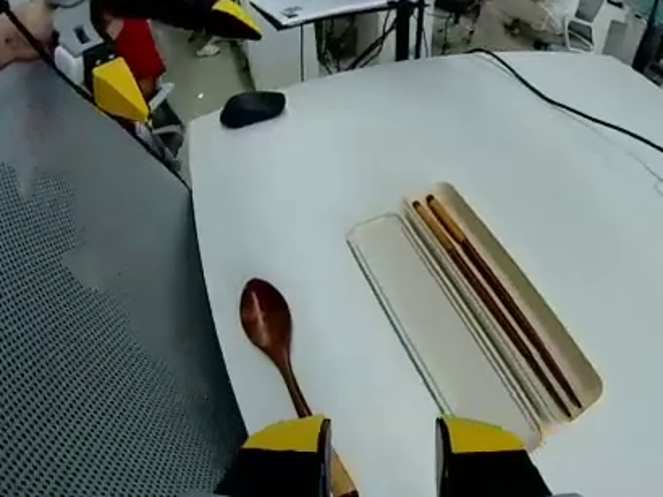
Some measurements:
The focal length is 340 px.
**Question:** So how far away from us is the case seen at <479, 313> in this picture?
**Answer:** 0.25 m

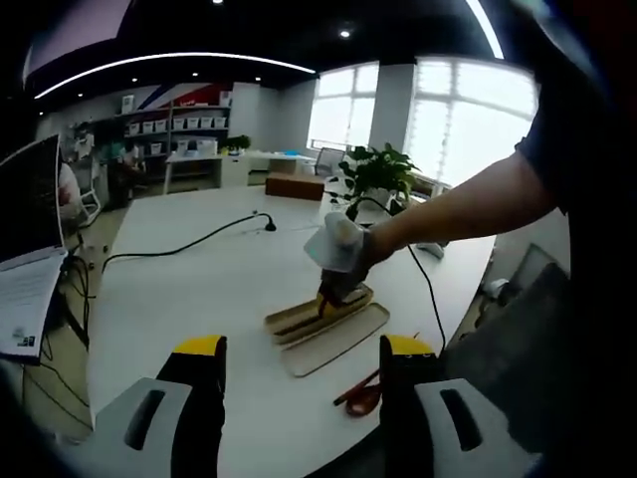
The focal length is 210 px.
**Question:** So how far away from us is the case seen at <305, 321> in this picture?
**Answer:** 0.36 m

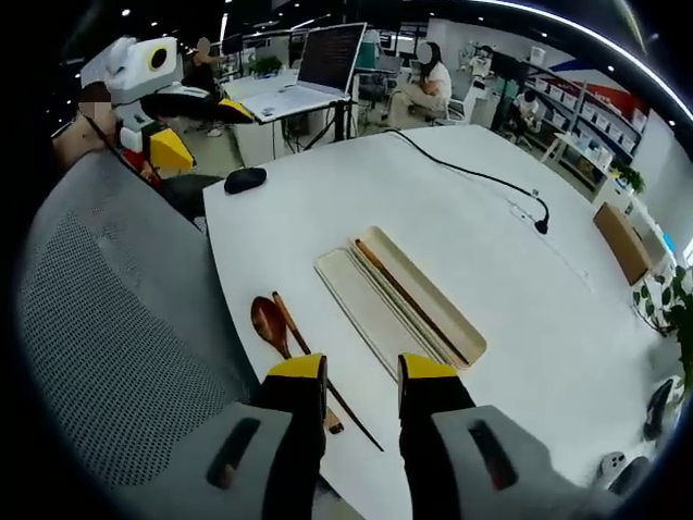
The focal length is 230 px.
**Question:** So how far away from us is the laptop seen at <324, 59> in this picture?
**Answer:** 0.53 m

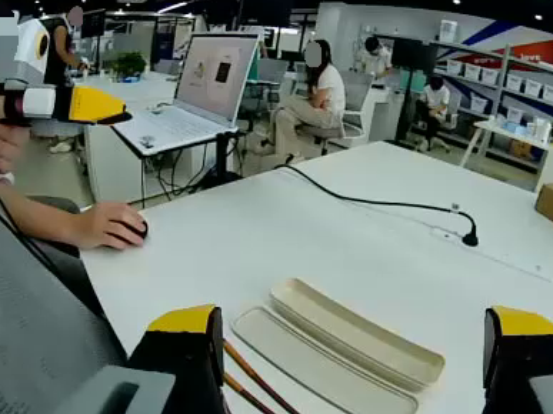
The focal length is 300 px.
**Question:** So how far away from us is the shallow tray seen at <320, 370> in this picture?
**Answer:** 0.31 m

